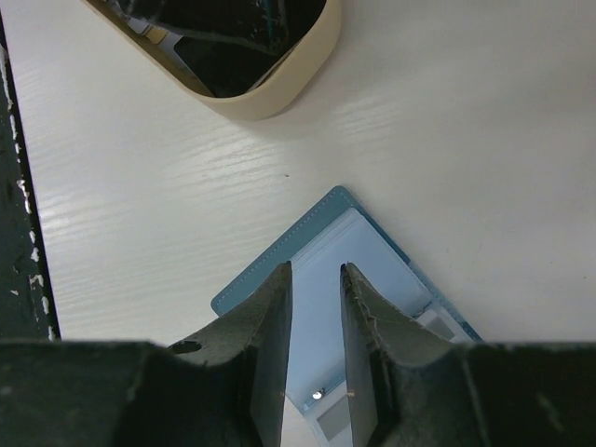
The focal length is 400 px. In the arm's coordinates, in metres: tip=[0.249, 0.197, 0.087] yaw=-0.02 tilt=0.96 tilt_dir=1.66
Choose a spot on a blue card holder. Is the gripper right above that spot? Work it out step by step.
Blue card holder: pixel (336, 237)
Where the gripper would land: (338, 262)
Gap right in the image ≈ 0.000 m
Gap up in the image ≈ 0.014 m
Image right, in the arm's axes = (cos(yaw), sin(yaw)) = (cos(-0.02), sin(-0.02)) = (1.000, -0.020)
Image up, in the arm's axes = (-sin(yaw), cos(yaw)) = (0.020, 1.000)
Move = gap right * image right + gap up * image up = 0.000 * (1.000, -0.020) + 0.014 * (0.020, 1.000) = (0.000, 0.014) m
Target = tip + move = (0.249, 0.197) + (0.000, 0.014) = (0.249, 0.211) m
Length of the move = sqrt(0.000^2 + 0.014^2) = 0.014 m
Lined up (within 0.02 m)? 0.014 < 0.02, so yes
